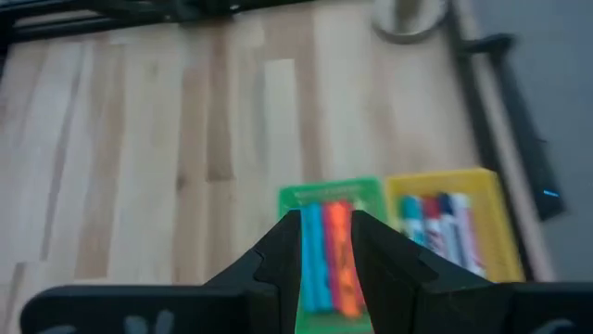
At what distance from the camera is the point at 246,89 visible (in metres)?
0.448

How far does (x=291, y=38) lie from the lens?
0.469 m

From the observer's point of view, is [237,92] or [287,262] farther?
[237,92]

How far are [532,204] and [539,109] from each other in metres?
0.139

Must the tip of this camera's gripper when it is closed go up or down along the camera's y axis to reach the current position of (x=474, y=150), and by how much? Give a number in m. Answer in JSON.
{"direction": "up", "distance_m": 0.042}

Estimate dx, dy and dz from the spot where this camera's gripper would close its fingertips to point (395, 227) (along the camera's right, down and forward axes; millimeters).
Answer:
(93, 44, 210)

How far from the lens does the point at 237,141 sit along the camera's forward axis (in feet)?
1.391

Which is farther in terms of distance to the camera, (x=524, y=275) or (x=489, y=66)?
(x=489, y=66)

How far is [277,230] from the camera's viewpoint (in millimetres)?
88

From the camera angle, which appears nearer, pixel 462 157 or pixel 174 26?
pixel 462 157

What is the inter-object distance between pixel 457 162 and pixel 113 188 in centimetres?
46.7

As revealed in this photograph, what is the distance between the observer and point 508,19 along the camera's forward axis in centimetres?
44.5

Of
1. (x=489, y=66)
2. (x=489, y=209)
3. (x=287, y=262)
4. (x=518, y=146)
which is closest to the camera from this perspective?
(x=287, y=262)

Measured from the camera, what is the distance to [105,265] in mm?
389

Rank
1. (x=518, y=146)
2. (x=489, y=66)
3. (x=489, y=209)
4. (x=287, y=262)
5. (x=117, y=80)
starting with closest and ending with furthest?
(x=287, y=262), (x=489, y=209), (x=518, y=146), (x=489, y=66), (x=117, y=80)

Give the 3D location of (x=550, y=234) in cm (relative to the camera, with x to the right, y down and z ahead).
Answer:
(29.7, 7.7, 34.9)

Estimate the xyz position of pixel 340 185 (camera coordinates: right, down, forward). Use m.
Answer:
(0.048, 0.018, 0.341)

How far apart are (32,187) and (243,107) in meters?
0.329

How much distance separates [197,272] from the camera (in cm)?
37.5

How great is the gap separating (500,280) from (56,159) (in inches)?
23.65

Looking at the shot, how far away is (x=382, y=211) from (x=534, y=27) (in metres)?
0.381

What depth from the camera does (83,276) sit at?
15.24 inches

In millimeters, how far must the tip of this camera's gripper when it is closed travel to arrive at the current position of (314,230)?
250

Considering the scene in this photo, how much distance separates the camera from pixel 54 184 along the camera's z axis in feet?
1.419

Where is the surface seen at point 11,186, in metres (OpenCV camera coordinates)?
(-0.421, 0.025, 0.438)

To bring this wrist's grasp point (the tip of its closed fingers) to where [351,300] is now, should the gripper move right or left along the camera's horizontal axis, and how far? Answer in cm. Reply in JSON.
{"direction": "right", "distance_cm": 4.6}

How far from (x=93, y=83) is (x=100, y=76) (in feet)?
0.054
